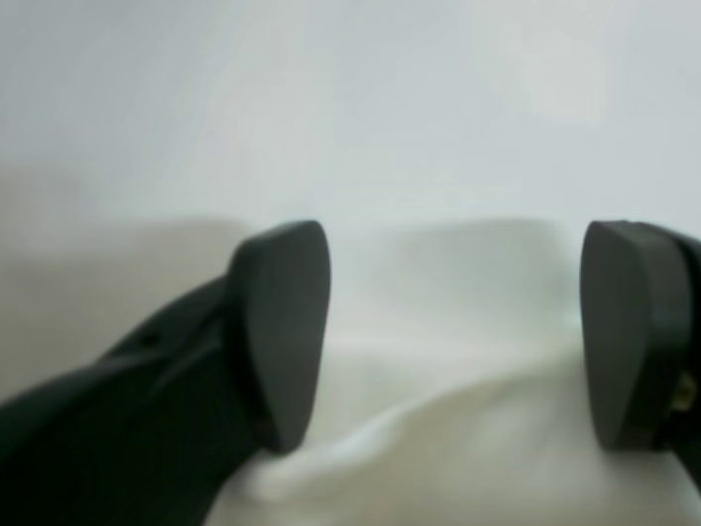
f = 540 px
Are the camera and the surface at (493, 513) separated by more than 0.06 m? True or false?
true

Are the camera and the surface at (440, 128) separated by more than 0.34 m? True or false?
false

Are the camera and the surface at (693, 321) separated by more than 0.1 m? True or false?
false

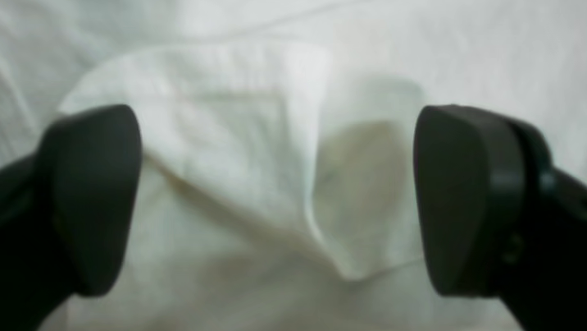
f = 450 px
Are the camera and the surface at (426, 301) separated by more than 0.28 m? True or false?
false

Are the camera and the surface at (494, 170) separated by more than 0.12 m? True or false?
false

Are the camera and the surface at (282, 178) separated by more than 0.3 m? True or false?
false

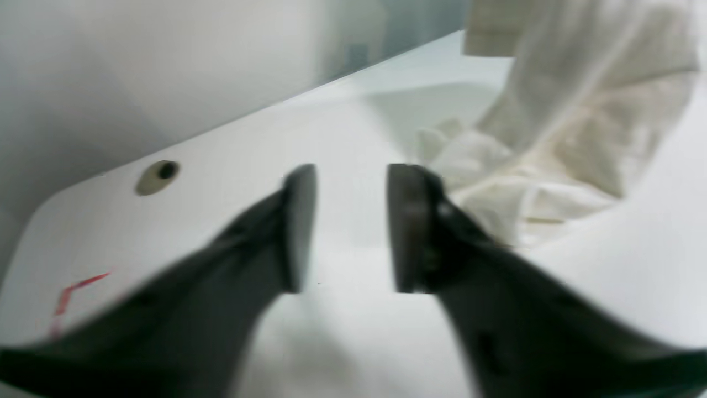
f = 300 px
Are the camera and the surface at (423, 133) separated by more than 0.2 m? True or false?
true

Are the camera and the surface at (345, 163) separated by more than 0.1 m? True or false?
true

Are the camera and the surface at (150, 78) separated by more than 0.18 m? True or false?
true

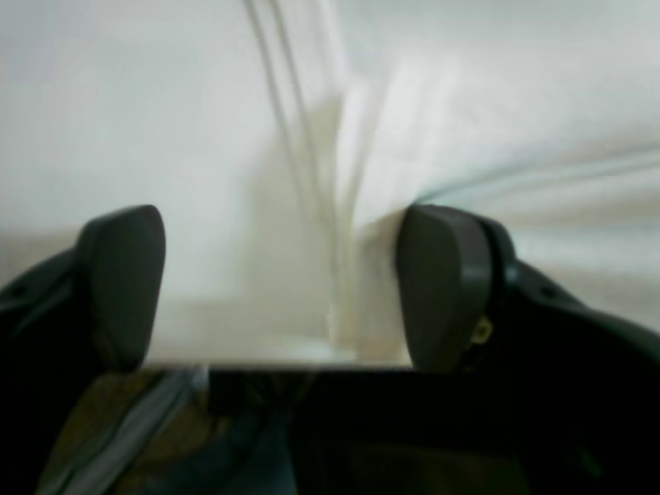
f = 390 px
Are the camera and the surface at (582, 115) separated by more than 0.077 m? True or false?
true

Are the camera and the surface at (234, 21) separated by more than 0.1 m? True or false?
true

Are the camera and the surface at (494, 73) separated by more than 0.094 m? True or false?
true

